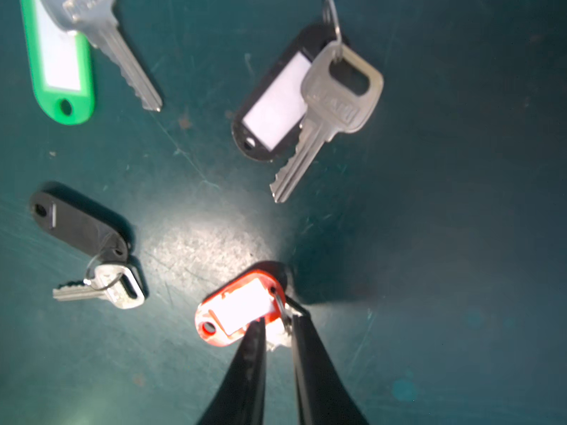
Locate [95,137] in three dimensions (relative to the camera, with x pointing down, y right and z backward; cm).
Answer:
(-2.9, -7.7, -9.4)

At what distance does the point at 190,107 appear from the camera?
0.086m

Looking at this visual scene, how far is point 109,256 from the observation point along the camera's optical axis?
0.354ft

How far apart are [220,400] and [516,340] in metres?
0.117

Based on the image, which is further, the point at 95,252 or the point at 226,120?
the point at 95,252

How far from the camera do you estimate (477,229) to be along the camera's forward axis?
0.294ft

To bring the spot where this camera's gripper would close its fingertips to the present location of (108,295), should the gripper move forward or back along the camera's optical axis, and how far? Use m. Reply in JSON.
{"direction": "forward", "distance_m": 0.020}

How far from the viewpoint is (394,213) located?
0.091 m

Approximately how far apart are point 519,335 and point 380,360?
0.054 metres

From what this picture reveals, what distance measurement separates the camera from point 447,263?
0.311 feet

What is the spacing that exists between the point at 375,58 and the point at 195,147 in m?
0.069

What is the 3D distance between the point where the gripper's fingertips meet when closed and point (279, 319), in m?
0.011

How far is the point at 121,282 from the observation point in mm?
112

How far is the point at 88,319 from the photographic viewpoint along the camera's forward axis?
0.411ft

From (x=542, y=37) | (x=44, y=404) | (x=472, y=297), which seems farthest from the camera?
(x=44, y=404)

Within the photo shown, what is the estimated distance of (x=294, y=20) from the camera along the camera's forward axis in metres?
0.075

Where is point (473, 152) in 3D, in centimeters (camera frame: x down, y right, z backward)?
(-1.9, 6.4, -8.2)

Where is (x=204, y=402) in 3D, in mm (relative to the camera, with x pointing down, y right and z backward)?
(98, -44, -134)

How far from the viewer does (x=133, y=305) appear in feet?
0.383

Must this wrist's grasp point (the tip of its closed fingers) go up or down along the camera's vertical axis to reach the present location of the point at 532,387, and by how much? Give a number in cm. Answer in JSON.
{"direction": "down", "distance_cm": 2.2}

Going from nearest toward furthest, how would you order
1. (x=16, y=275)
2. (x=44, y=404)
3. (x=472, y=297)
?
(x=472, y=297)
(x=16, y=275)
(x=44, y=404)

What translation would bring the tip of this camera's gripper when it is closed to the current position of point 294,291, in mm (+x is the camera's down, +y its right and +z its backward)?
(-16, 3, -9)

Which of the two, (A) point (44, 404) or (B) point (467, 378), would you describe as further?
(A) point (44, 404)

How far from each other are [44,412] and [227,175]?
0.661ft
